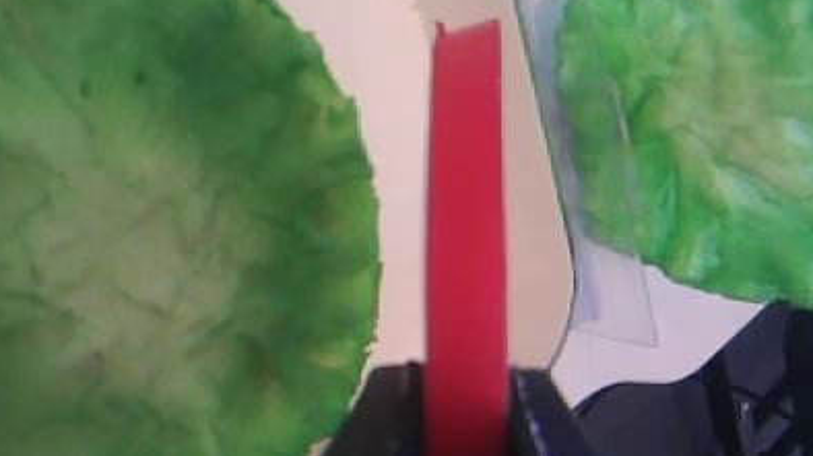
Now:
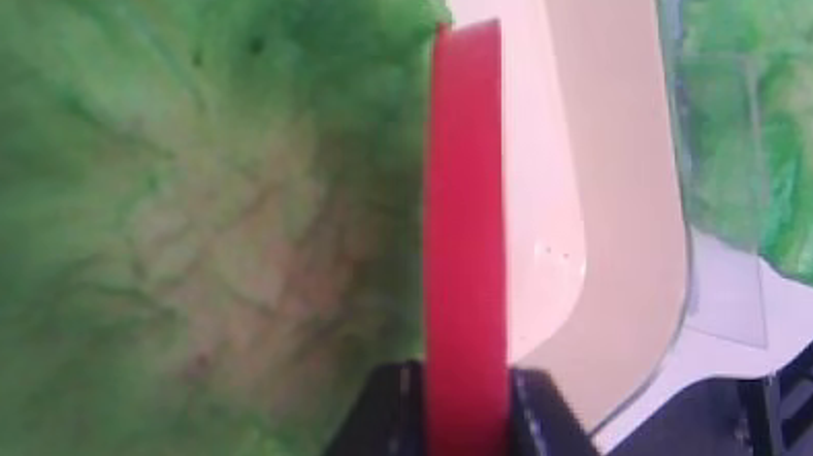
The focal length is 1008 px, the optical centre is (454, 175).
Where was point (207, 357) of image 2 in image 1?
[103, 353]
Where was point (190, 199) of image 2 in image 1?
[83, 212]
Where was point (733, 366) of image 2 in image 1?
[640, 370]
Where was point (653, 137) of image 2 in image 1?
[530, 154]
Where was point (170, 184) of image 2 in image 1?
[63, 200]
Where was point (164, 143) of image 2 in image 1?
[56, 164]
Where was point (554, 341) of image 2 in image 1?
hidden
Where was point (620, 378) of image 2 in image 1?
hidden
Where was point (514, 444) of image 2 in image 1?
on the gripper
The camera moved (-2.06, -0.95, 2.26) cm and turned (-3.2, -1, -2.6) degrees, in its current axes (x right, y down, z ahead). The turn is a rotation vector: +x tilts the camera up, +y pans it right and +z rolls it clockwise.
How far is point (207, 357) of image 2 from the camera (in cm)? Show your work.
Match in image 1: (103, 353)
Lens distortion: small
Without the rotation = (103, 353) rotated by (3.2, 1, 2.6) degrees = (119, 279)
Shift in x = 119 - 207 = -88 px
Pixels from centre = 119 - 454 = -335 px
Depth = (focal length · move right - pixels from centre · move ahead) / shift = (1008 · (-2.06) - (-335) · 2.26) / (-88) = (-2076.48 - (-757.1)) / (-88) = -1319.38 / (-88) = 15.0 cm
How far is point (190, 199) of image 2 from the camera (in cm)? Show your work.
Match in image 1: (83, 212)
Lens distortion: small
Without the rotation = (83, 212) rotated by (3.2, 1, 2.6) degrees = (103, 139)
Shift in x = 103 - 190 = -87 px
Pixels from centre = 103 - 454 = -351 px
Depth = (focal length · move right - pixels from centre · move ahead) / shift = (1008 · (-2.06) - (-351) · 2.26) / (-87) = (-2076.48 - (-793.26)) / (-87) = -1283.22 / (-87) = 14.7 cm
